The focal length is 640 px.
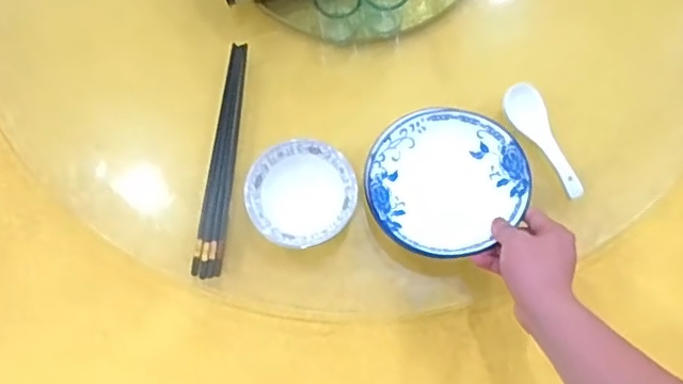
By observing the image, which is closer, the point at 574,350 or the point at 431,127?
the point at 574,350

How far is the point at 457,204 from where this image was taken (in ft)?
2.15

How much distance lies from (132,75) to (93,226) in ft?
0.61

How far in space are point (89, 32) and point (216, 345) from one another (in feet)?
1.32

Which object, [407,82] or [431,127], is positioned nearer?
[431,127]

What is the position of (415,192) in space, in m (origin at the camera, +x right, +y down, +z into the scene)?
(0.078, 0.001, 0.665)

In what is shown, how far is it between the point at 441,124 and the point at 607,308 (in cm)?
26.9

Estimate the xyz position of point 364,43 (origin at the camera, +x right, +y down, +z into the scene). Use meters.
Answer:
(0.028, -0.181, 0.778)

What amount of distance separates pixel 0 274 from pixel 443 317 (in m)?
0.48

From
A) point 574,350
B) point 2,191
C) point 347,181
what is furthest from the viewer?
point 2,191

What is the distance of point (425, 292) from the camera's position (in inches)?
26.89

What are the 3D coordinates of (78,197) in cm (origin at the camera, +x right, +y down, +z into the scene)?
(-29.5, 0.7, 71.7)

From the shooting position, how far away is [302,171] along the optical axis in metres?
0.66

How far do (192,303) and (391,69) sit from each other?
35.6cm

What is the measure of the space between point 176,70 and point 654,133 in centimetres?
56.2

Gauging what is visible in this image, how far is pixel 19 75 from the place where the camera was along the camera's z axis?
751 millimetres

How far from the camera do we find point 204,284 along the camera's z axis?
68.3 centimetres

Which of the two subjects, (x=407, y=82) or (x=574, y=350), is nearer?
(x=574, y=350)

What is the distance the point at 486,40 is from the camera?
0.78 metres

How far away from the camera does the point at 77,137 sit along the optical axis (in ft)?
2.42

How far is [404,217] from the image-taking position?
652 millimetres

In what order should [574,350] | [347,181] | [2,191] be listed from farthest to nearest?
1. [2,191]
2. [347,181]
3. [574,350]

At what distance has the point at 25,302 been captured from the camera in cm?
67.2
